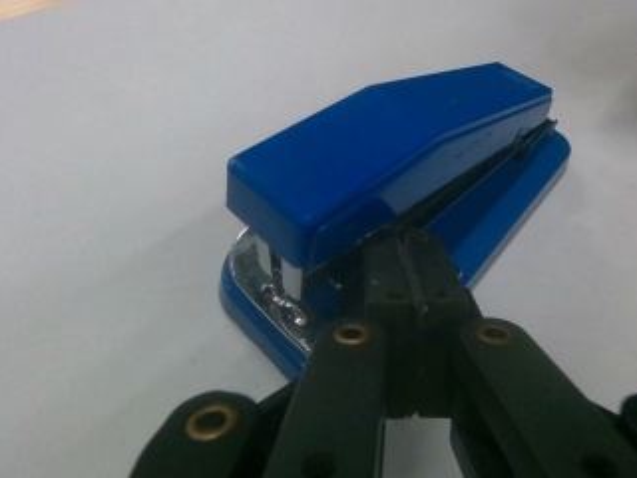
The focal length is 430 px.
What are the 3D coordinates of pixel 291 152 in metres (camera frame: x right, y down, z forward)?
(-0.005, -0.017, 0.084)

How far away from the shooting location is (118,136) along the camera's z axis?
16.9cm

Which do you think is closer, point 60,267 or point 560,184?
point 60,267

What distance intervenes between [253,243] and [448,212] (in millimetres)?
54

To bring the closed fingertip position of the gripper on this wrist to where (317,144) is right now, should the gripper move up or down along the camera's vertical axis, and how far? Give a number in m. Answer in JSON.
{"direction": "up", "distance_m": 0.025}

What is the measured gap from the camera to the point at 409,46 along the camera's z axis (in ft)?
0.691

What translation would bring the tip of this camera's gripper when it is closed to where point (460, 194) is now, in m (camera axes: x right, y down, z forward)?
(0.019, -0.019, 0.006)

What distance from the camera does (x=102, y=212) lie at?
0.484 feet

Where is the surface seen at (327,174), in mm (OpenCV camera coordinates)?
(2, -12, 81)

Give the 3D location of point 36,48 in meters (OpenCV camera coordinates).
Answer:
(-0.124, -0.085, 0.201)

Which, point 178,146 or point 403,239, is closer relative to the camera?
point 403,239

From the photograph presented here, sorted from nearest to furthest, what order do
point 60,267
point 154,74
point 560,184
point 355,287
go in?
point 355,287 → point 60,267 → point 560,184 → point 154,74

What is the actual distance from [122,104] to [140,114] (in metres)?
0.010

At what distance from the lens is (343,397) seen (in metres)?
0.057

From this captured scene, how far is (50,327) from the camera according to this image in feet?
0.406

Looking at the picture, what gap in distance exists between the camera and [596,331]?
0.402ft

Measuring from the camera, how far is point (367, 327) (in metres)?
0.070

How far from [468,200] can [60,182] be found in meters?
0.138

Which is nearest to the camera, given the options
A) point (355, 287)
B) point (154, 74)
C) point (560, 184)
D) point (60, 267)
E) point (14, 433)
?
point (355, 287)

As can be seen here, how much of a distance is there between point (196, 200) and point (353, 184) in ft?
0.278

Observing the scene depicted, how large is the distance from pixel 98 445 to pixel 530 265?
131 millimetres

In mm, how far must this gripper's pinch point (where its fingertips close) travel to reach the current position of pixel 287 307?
30

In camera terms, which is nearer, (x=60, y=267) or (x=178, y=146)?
(x=60, y=267)

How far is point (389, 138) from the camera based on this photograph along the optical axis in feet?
0.293

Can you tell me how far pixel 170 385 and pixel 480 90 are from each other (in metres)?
0.112

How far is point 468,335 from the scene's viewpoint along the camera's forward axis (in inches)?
2.62

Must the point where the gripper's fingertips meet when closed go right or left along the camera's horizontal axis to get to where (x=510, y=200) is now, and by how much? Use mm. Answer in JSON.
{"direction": "right", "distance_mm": 44}
